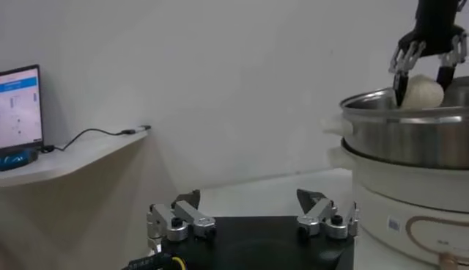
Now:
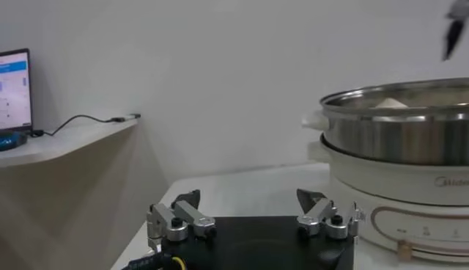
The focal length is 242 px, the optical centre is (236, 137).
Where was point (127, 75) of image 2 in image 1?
[135, 87]
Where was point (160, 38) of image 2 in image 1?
[168, 48]
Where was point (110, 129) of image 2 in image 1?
[120, 142]
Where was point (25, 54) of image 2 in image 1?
[35, 70]
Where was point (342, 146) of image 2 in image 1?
[368, 151]
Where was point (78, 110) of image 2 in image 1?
[88, 123]
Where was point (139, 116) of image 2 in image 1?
[149, 127]
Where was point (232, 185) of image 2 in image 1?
[247, 195]
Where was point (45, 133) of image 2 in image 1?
[55, 148]
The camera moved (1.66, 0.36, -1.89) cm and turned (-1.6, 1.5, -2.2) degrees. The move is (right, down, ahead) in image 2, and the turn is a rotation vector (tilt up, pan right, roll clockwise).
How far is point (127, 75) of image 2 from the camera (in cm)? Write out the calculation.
Match in image 1: (135, 87)
Lens distortion: small
Corrected for the turn = (135, 87) rotated by (1.6, -1.5, 2.2) degrees = (129, 75)
Shift in x = 129 − 127 = 2 px, too small to triangulate
Depth by eye ≈ 70.9 cm
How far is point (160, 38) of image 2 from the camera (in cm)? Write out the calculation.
Match in image 1: (168, 48)
Lens distortion: small
Corrected for the turn = (168, 48) rotated by (1.6, -1.5, 2.2) degrees = (164, 37)
Shift in x = 164 − 160 = 4 px, too small to triangulate
Depth by eye ≈ 67.7 cm
